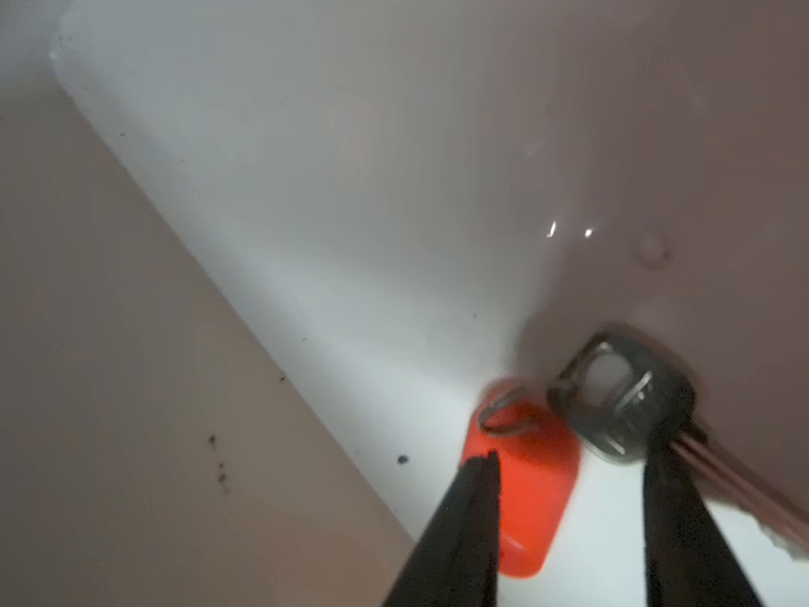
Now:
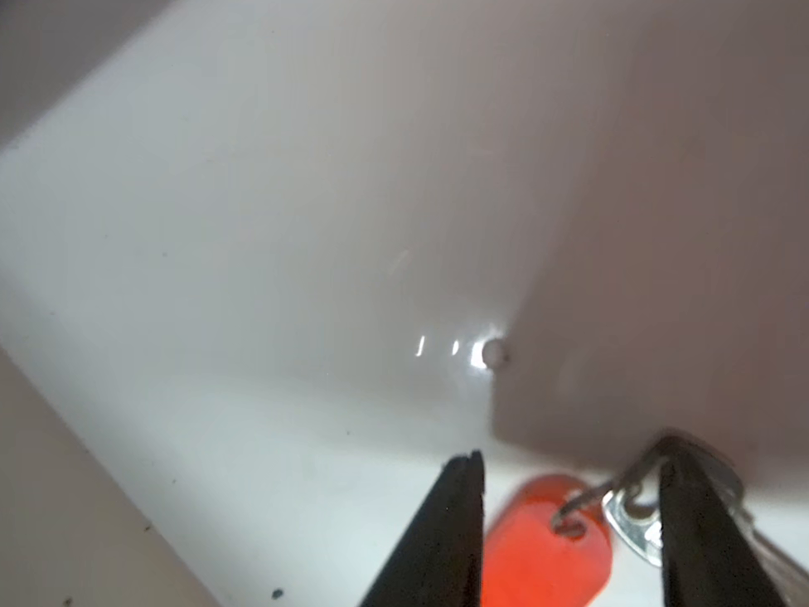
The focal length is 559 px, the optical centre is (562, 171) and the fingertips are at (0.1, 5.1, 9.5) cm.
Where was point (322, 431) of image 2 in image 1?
[441, 309]
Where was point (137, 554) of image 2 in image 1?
[272, 404]
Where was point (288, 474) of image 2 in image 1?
[409, 348]
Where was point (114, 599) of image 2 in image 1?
[254, 443]
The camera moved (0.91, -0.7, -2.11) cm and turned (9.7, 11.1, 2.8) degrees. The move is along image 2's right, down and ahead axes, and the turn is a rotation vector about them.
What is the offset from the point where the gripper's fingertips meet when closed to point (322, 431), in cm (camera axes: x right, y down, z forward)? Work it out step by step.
In image 1: (441, 309)
Lens distortion: small
Without the rotation = (441, 309) rotated by (-9.7, -11.1, -2.8) degrees = (320, 438)
Disparity in y = 438 − 431 = 7 px, too small to triangulate
Estimated depth ≈ 11.3 cm
Right of the camera ≈ -4.9 cm
Down from the camera ≈ 4.9 cm
From the fingertips = (right, down, depth) − fingertips = (-4.9, 4.9, 11.3) − (0.1, 5.1, 9.5) = (-5.0, -0.2, 1.8) cm
Would the fingertips close on that exact spot? no
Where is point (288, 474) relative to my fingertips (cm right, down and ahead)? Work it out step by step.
In image 1: (409, 348)
Lens distortion: small, but non-square pixels can throw off triangulation
Estimated depth ≈ 11.6 cm
Right of the camera ≈ -5.7 cm
Down from the camera ≈ 5.9 cm
From the fingertips = (right, down, depth) − fingertips = (-5.7, 5.9, 11.6) − (0.1, 5.1, 9.5) = (-5.8, 0.8, 2.1) cm
Would the fingertips close on that exact spot? no
